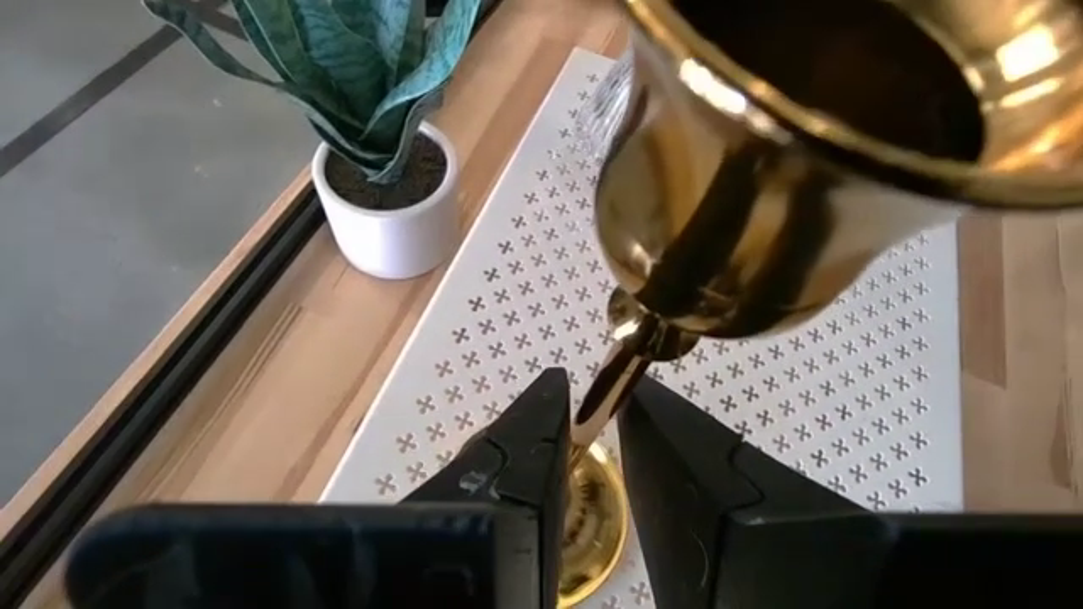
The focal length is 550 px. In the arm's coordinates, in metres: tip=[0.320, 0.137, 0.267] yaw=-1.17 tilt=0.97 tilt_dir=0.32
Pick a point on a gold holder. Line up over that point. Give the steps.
Gold holder: pixel (596, 516)
Where the gripper would land: (595, 404)
Error right in the picture ≈ 0.017 m
Error up in the picture ≈ 0.002 m
Picture right, in the arm's axes = (cos(yaw), sin(yaw)) = (cos(-1.17), sin(-1.17)) = (0.390, -0.921)
Picture up, in the arm's axes = (-sin(yaw), cos(yaw)) = (0.921, 0.390)
Move = error right × picture right + error up × picture up = 0.017 × (0.390, -0.921) + 0.002 × (0.921, 0.390) = (0.008, -0.015) m
Target = tip + move = (0.320, 0.137) + (0.008, -0.015) = (0.328, 0.122) m
Distance to move = √(0.008² + (-0.015)²) = 0.017 m
Lined up to begin with (within 0.02 m)? 0.017 < 0.02, so yes
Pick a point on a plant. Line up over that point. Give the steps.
Plant: pixel (356, 56)
Where the gripper would land: (595, 404)
Error right in the picture ≈ -0.099 m
Error up in the picture ≈ 0.219 m
Picture right, in the arm's axes = (cos(yaw), sin(yaw)) = (cos(-1.17), sin(-1.17)) = (0.390, -0.921)
Picture up, in the arm's axes = (-sin(yaw), cos(yaw)) = (0.921, 0.390)
Move = error right × picture right + error up × picture up = -0.099 × (0.390, -0.921) + 0.219 × (0.921, 0.390) = (0.163, 0.177) m
Target = tip + move = (0.320, 0.137) + (0.163, 0.177) = (0.483, 0.314) m
Distance to move = √(0.163² + 0.177²) = 0.241 m
Lined up to begin with (within 0.02 m)? 0.241 ≥ 0.02, so no
